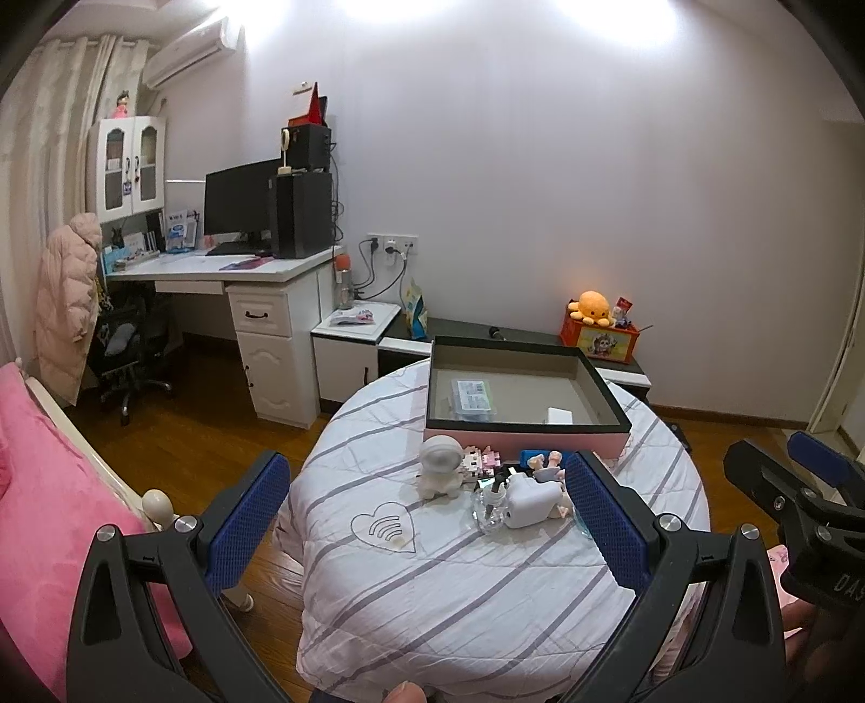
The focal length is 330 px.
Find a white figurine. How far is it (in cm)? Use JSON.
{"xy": [443, 455], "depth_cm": 33.9}
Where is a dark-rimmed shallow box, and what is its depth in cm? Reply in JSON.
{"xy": [527, 379], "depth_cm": 57.4}
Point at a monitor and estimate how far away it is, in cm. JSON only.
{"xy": [235, 193], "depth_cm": 133.8}
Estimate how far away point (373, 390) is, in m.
0.525
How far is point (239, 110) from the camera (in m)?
1.279
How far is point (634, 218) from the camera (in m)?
1.217
